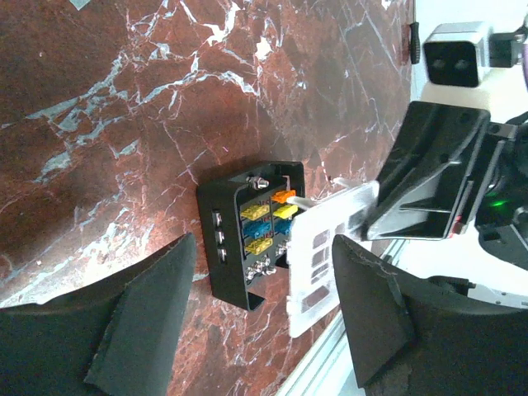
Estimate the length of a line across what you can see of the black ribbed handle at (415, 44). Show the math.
Physical span ≈ 7.5 cm
Opposite edges: (415, 21), (415, 63)
Span in the image = 63 - 21 = 42 px
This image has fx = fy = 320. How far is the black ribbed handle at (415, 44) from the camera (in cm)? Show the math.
Depth = focal length · physical span / span in the image = 320 · 7.5 / 42 = 57.1 cm
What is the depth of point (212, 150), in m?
0.215
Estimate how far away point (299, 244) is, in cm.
17.3
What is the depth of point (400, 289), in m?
0.083
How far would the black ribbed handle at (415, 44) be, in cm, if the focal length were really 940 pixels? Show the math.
Depth = focal length · physical span / span in the image = 940 · 7.5 / 42 = 167.9 cm
